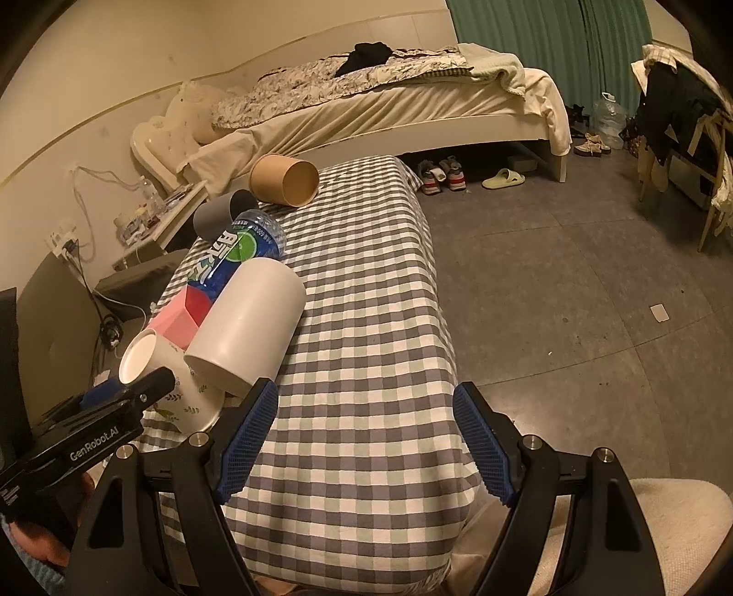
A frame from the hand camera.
the open floor at (572, 298) depth value	0.717 m
deeper object, the spot at pixel (139, 359) vs the spot at pixel (544, 303)	The spot at pixel (544, 303)
depth of the spot at pixel (320, 488)	0.149 m
the spot at pixel (281, 206) depth estimate	0.421 m
the spot at pixel (433, 497) distance from lens	0.130 m
deeper object, the spot at pixel (156, 158) vs the spot at pixel (323, 206)	The spot at pixel (156, 158)
